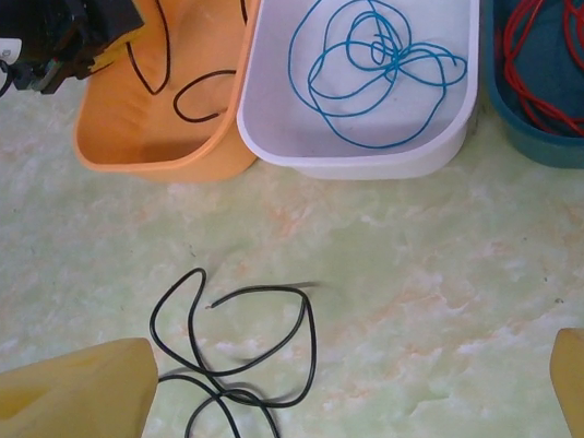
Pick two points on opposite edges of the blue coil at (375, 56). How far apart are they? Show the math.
Real size ≈ 11.2 cm
Opposite edges: (327, 123), (405, 17)
Apparent size = √((405 - 327)² + (123 - 17)²) = 132 px
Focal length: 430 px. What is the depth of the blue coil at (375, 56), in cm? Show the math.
Distance from the camera = focal length · real size / apparent size = 430 · 11.2 / 132 = 36.5 cm
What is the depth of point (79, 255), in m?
0.395
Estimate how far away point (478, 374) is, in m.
0.257
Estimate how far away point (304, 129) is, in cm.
34.4
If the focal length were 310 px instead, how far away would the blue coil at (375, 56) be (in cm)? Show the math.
Distance from the camera = focal length · real size / apparent size = 310 · 11.2 / 132 = 26.3 cm
